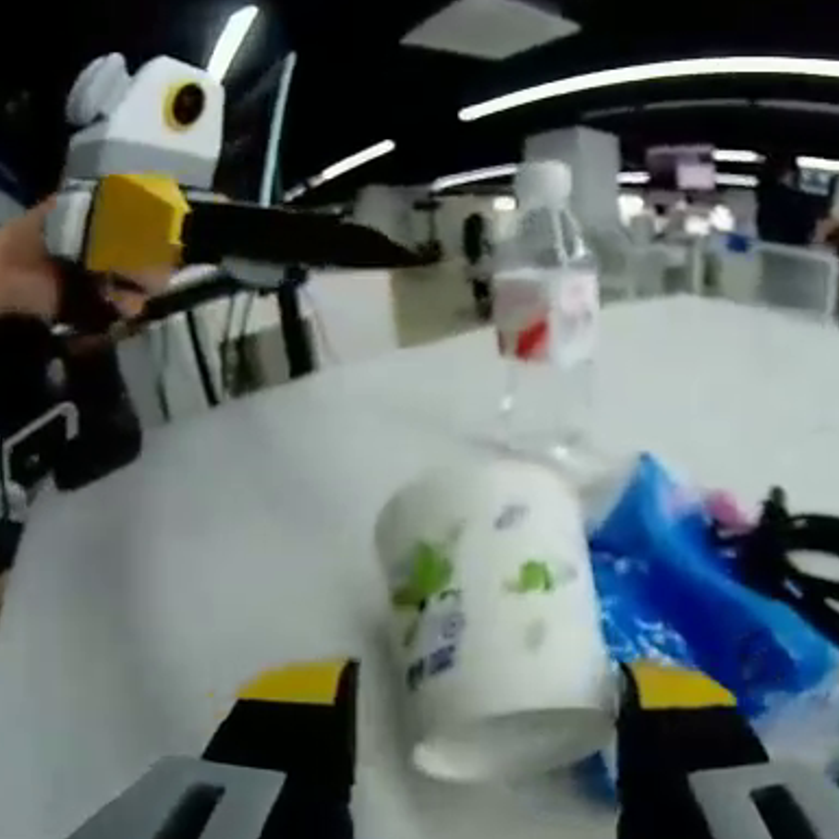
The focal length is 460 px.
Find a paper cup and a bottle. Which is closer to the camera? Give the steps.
Paper cup: at (508, 681), depth ≈ 9.0 cm
Bottle: at (548, 269), depth ≈ 22.8 cm
Comparison: 9.0 < 22.8
Closer: paper cup
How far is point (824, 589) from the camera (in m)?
0.139
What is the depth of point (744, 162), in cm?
360.7
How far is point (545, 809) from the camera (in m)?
0.103
